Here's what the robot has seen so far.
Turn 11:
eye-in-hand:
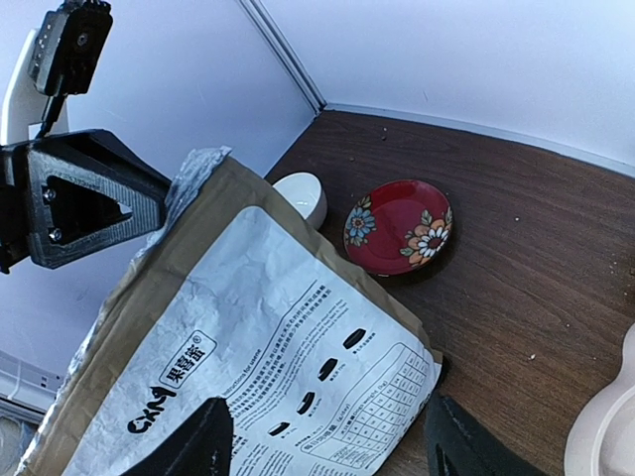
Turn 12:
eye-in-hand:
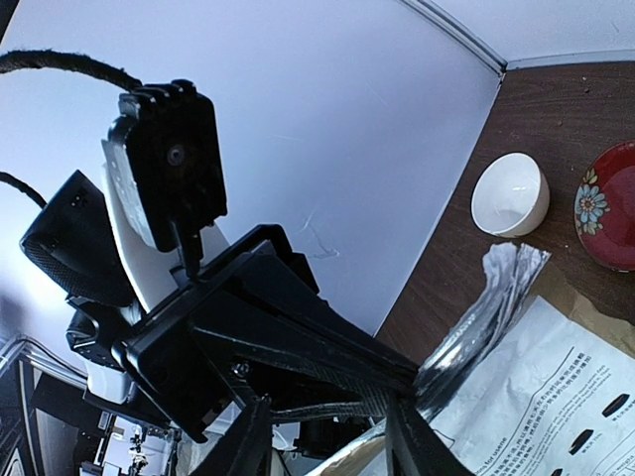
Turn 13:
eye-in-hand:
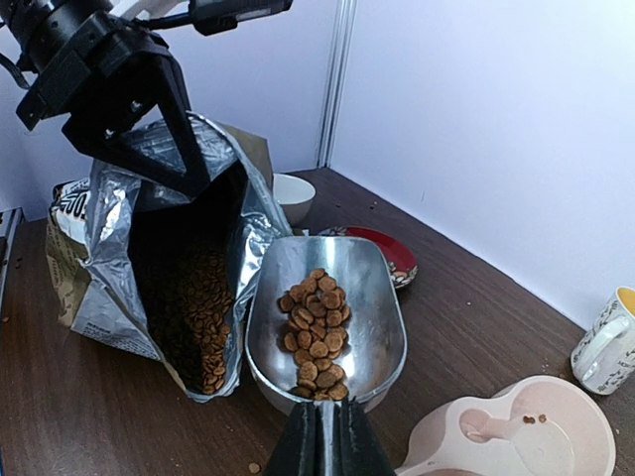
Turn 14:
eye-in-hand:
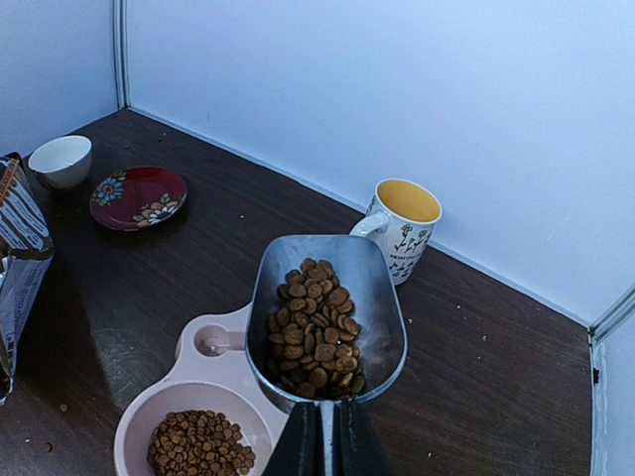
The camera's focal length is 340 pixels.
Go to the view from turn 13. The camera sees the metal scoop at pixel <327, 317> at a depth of 0.148 metres.
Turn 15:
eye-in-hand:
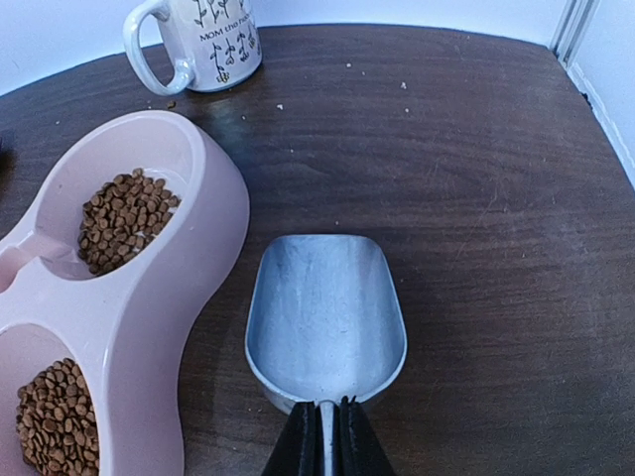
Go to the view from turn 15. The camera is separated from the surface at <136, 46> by 0.197 metres.
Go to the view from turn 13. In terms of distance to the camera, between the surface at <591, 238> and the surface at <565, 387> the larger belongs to the surface at <591, 238>.
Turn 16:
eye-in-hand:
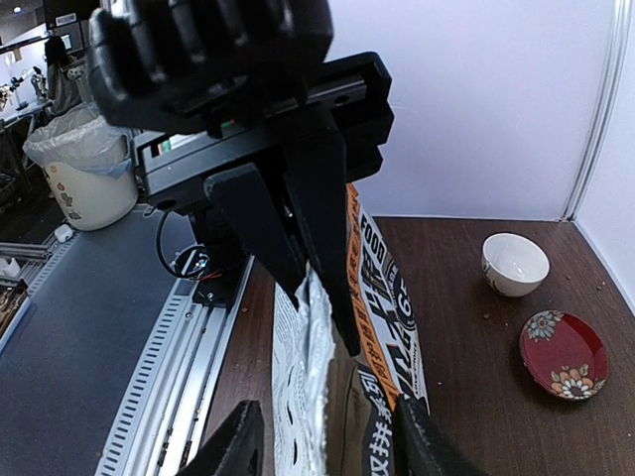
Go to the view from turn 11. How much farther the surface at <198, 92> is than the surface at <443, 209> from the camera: 0.158 metres.
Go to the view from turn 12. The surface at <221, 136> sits 0.541 metres from the camera.
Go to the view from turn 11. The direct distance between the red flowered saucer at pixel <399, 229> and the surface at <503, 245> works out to 0.146 metres.
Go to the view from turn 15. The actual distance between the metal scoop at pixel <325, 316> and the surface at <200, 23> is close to 0.240 metres.
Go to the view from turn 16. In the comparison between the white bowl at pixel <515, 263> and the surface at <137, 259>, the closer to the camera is the white bowl at pixel <515, 263>.
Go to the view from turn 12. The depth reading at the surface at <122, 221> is 0.113 metres.
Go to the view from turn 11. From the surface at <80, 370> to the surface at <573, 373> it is 0.416 metres.
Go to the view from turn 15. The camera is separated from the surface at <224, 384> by 0.168 metres.
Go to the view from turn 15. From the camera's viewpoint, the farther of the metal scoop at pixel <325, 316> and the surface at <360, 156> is the surface at <360, 156>.
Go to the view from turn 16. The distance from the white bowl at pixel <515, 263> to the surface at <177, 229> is 0.656 metres.
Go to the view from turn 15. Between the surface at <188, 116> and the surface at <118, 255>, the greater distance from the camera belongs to the surface at <188, 116>.
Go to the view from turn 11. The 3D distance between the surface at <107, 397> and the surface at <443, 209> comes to 0.425 metres.
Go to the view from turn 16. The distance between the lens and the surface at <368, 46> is 0.535 metres.
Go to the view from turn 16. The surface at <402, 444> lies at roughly 0.065 metres from the camera.
